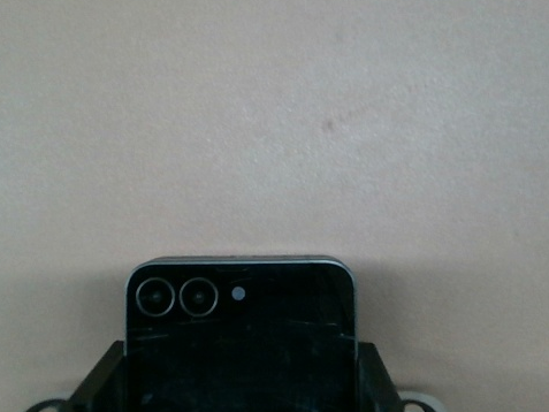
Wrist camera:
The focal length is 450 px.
point <452, 149> distance from lens: 15cm
lens-to-small black phone located at <242, 340> distance: 13cm
point <435, 281> depth from viewpoint: 15cm
lens-to-point <150, 88> distance: 16cm
point <251, 184> z-depth: 16cm
